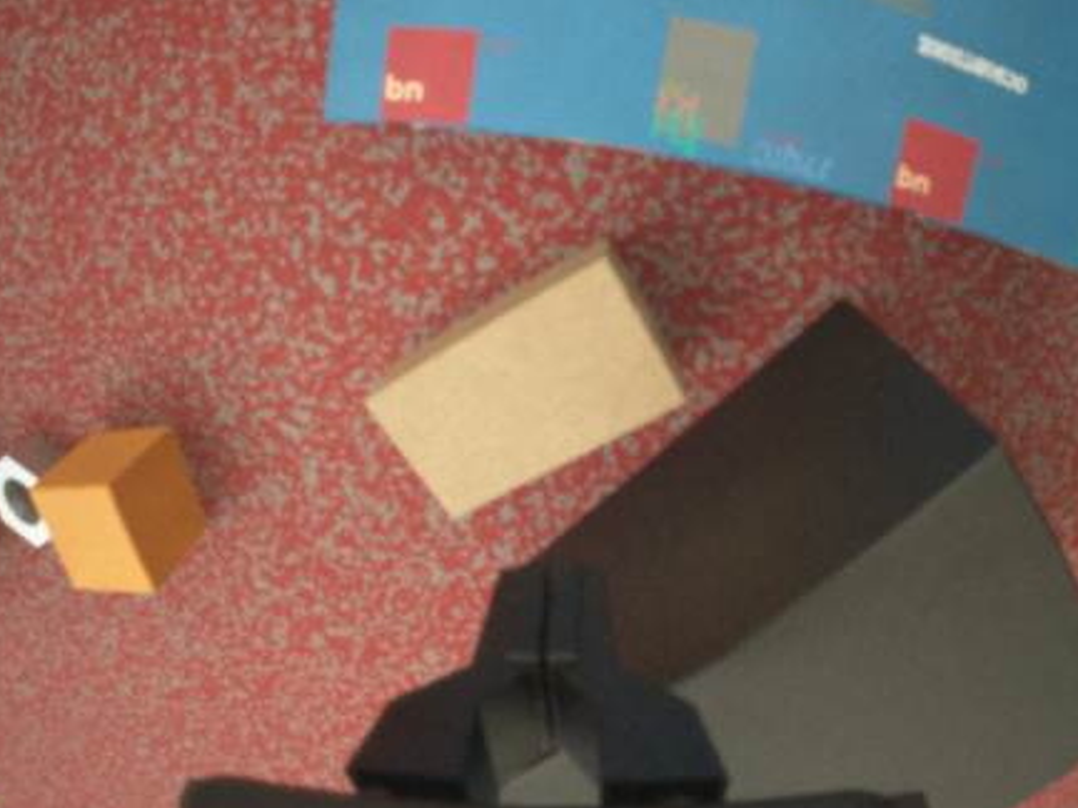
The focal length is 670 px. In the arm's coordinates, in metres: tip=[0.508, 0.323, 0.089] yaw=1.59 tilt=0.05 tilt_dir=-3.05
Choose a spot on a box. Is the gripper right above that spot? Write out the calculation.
Box: pixel (530, 382)
Spot straight below the gripper: (572, 431)
Gap right in the picture ~ -0.008 m
Gap up in the picture ~ 0.025 m
Picture right, in the arm's axes = (cos(yaw), sin(yaw)) = (cos(1.59), sin(1.59)) = (-0.019, 1.000)
Picture up, in the arm's axes = (-sin(yaw), cos(yaw)) = (-1.000, -0.019)
Move = gap right * picture right + gap up * picture up = -0.008 * (-0.019, 1.000) + 0.025 * (-1.000, -0.019) = (-0.025, -0.008) m
New position = tip + move = (0.508, 0.323) + (-0.025, -0.008) = (0.483, 0.315) m
Length of the move = sqrt((-0.025)**2 + (-0.008)**2) = 0.026 m
Lined up (within 0.02 m)? 0.026 >= 0.02, so no
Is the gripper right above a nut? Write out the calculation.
Nut: pixel (16, 495)
Spot straight below the gripper: (572, 431)
Gap right in the picture ~ -0.204 m
Gap up in the picture ~ -0.015 m
Picture right, in the arm's axes = (cos(yaw), sin(yaw)) = (cos(1.59), sin(1.59)) = (-0.019, 1.000)
Picture up, in the arm's axes = (-sin(yaw), cos(yaw)) = (-1.000, -0.019)
Move = gap right * picture right + gap up * picture up = -0.204 * (-0.019, 1.000) + (-0.015) * (-1.000, -0.019) = (0.019, -0.204) m
New position = tip + move = (0.508, 0.323) + (0.019, -0.204) = (0.527, 0.119) m
Length of the move = sqrt(0.019**2 + (-0.204)**2) = 0.205 m
Lined up (within 0.02 m)? 0.205 >= 0.02, so no
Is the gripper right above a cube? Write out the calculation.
Cube: pixel (121, 509)
Spot straight below the gripper: (572, 431)
Gap right in the picture ~ -0.123 m
Gap up in the picture ~ -0.003 m
Picture right, in the arm's axes = (cos(yaw), sin(yaw)) = (cos(1.59), sin(1.59)) = (-0.019, 1.000)
Picture up, in the arm's axes = (-sin(yaw), cos(yaw)) = (-1.000, -0.019)
Move = gap right * picture right + gap up * picture up = -0.123 * (-0.019, 1.000) + (-0.003) * (-1.000, -0.019) = (0.005, -0.123) m
New position = tip + move = (0.508, 0.323) + (0.005, -0.123) = (0.513, 0.200) m
Length of the move = sqrt(0.005**2 + (-0.123)**2) = 0.123 m
Lined up (within 0.02 m)? 0.123 >= 0.02, so no
